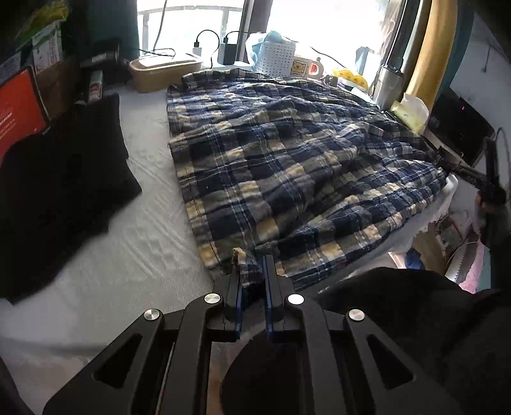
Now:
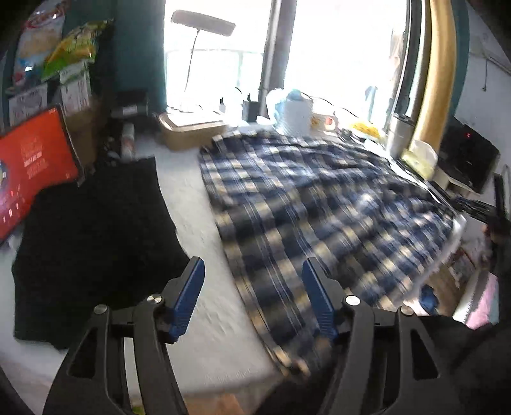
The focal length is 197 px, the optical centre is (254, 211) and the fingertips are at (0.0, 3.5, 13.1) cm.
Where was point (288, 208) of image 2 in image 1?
[254, 126]
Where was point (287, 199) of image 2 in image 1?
[254, 118]
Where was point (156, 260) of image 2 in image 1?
[101, 186]
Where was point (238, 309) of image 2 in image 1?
[185, 238]
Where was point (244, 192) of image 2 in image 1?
[208, 117]
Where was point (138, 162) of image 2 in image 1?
[101, 102]
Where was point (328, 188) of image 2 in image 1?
[303, 113]
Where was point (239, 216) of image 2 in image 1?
[196, 136]
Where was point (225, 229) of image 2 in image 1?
[179, 149]
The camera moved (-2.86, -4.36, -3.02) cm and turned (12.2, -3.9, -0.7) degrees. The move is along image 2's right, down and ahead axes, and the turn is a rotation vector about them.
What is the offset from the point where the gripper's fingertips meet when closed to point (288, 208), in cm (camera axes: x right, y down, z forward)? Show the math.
In image 1: (254, 126)
Lens distortion: too large to triangulate
Depth: about 24.3 cm
Right of the camera = (x - centre x) * depth / focal length = (288 - 254) * 24.3 / 197 = 4.2 cm
Down from the camera = (y - centre y) * depth / focal length = (208 - 211) * 24.3 / 197 = -0.4 cm
Offset = (right, down, depth) - fingertips = (4.2, -0.4, 24.3) - (0.0, 3.5, 13.1) = (4.2, -3.9, 11.2) cm
Between the fingers? no
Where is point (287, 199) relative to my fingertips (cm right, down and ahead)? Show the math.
In image 1: (254, 118)
Lens distortion: too large to triangulate
Depth: about 25.0 cm
Right of the camera = (x - centre x) * depth / focal length = (287 - 254) * 25.0 / 197 = 4.2 cm
Down from the camera = (y - centre y) * depth / focal length = (199 - 211) * 25.0 / 197 = -1.5 cm
Offset = (right, down, depth) - fingertips = (4.2, -1.5, 25.0) - (0.0, 3.5, 13.1) = (4.2, -5.0, 11.9) cm
Between the fingers? no
